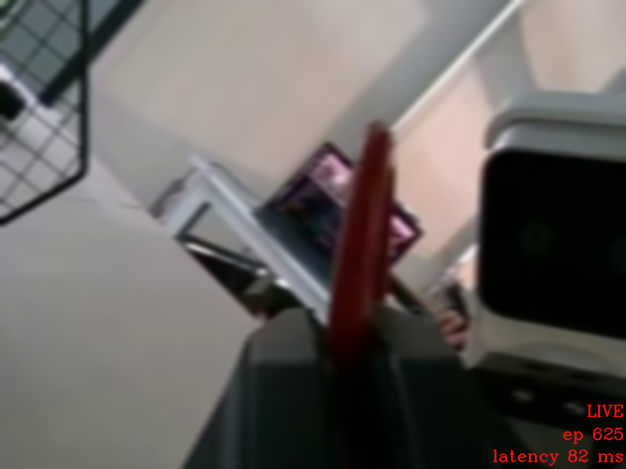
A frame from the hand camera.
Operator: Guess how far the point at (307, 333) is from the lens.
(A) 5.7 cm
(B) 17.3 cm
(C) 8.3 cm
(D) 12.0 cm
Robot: (C)
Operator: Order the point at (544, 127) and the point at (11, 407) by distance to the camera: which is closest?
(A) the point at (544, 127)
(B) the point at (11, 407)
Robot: (A)
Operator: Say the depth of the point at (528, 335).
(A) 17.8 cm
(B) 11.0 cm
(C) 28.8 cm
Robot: (A)
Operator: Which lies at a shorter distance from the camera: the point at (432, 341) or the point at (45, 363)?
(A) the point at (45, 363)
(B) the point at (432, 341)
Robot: (B)
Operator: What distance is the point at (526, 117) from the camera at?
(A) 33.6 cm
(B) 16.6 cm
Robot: (B)
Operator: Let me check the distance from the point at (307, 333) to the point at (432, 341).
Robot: 1.3 cm
